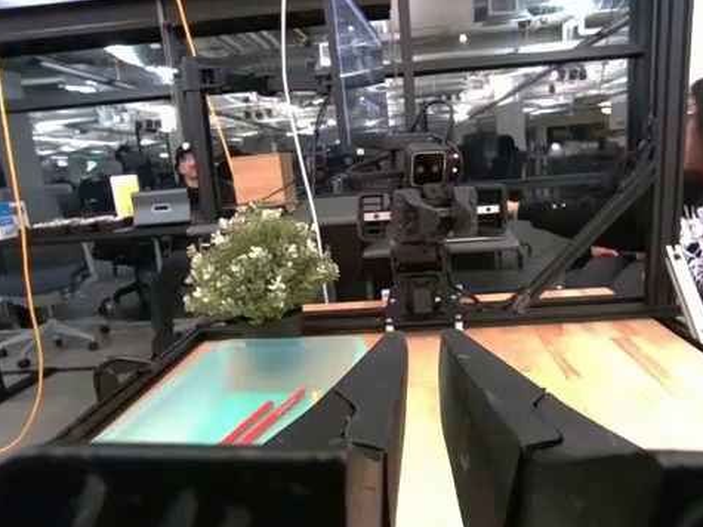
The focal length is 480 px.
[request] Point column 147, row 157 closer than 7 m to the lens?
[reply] yes
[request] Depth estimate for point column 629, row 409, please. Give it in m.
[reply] 0.47 m
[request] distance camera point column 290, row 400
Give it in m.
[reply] 0.55 m
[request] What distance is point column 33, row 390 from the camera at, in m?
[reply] 2.77 m
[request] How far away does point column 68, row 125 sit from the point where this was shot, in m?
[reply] 3.39 m
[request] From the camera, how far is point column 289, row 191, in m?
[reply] 1.38 m
